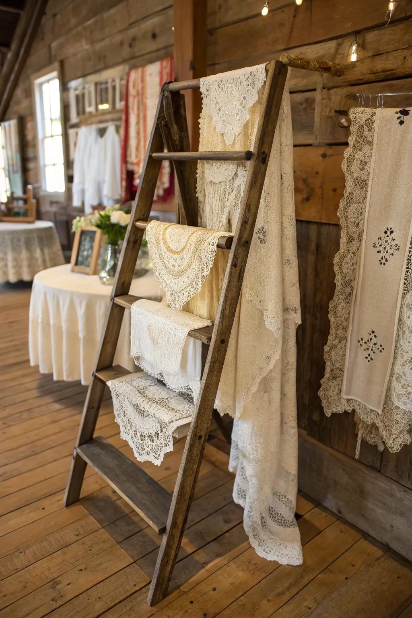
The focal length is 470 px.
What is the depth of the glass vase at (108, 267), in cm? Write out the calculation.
Endpoints: (114, 245), (104, 284)
Actual size: about 21.7 cm
Size in pixels = sqrt((114 - 104)^2 + (284 - 245)^2) = 40 px
Distance = focal length * actual size / size in pixels = 470 * 21.7 / 40 = 255.0 cm
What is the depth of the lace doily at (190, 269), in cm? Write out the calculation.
Endpoints: (179, 224), (179, 310)
Actual size: about 27.0 cm
Size in pixels = 310 - 224 = 86 px
Distance = focal length * actual size / size in pixels = 470 * 27.0 / 86 = 147.6 cm
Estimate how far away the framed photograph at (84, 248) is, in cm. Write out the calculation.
Endpoints: (90, 227), (82, 274)
Actual size: about 27.4 cm
Size in pixels = sqrt((90 - 82)^2 + (274 - 227)^2) = 48 px
Distance = focal length * actual size / size in pixels = 470 * 27.4 / 48 = 268.3 cm
